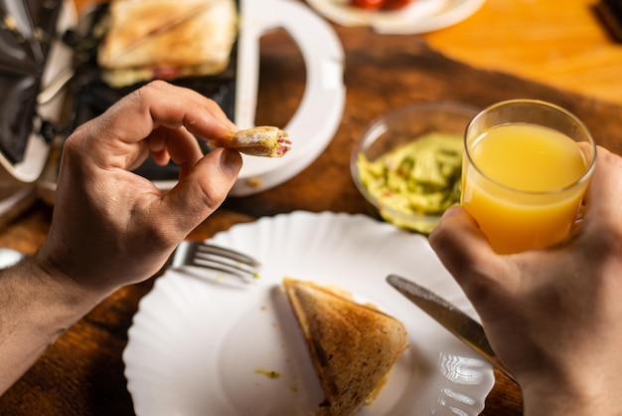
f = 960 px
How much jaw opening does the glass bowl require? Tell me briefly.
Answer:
Roughly 99 millimetres.
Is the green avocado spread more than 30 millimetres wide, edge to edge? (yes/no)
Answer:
yes
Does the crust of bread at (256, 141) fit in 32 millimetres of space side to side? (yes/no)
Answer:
yes
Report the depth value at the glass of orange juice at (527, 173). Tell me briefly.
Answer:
Depth: 560 millimetres.
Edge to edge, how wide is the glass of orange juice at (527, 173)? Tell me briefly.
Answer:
Probably around 74 millimetres.
